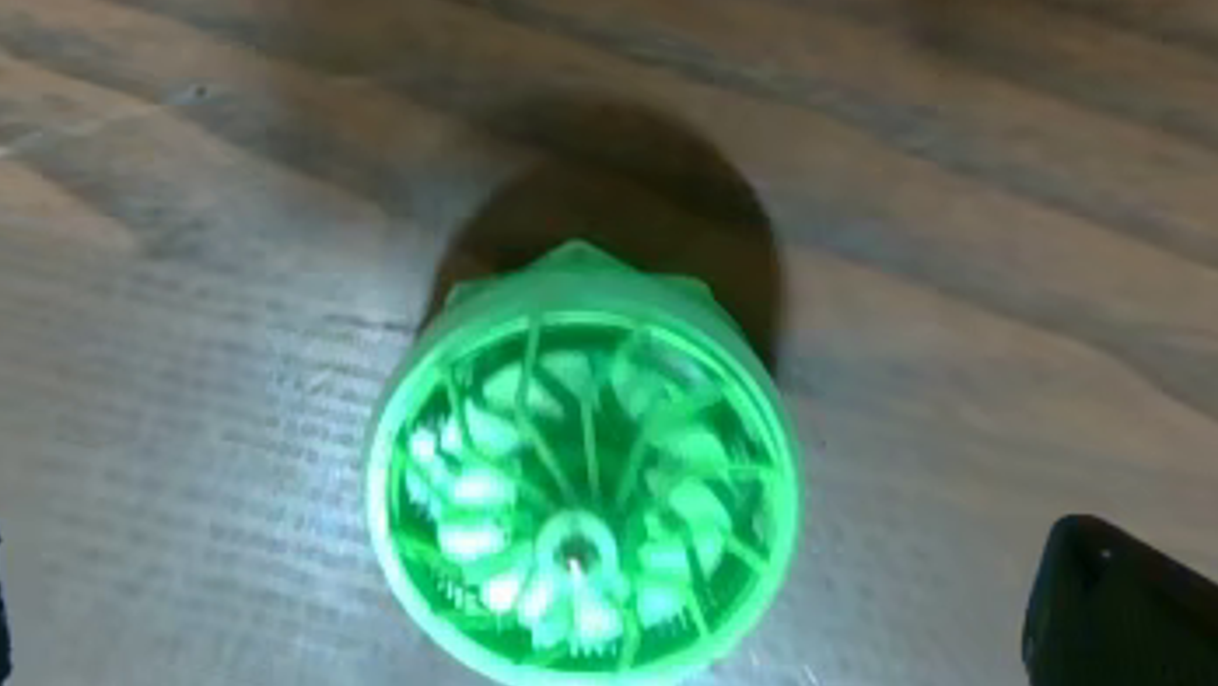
[request] Edge to edge, how wide is the green round toy?
[reply] about 4.9 centimetres
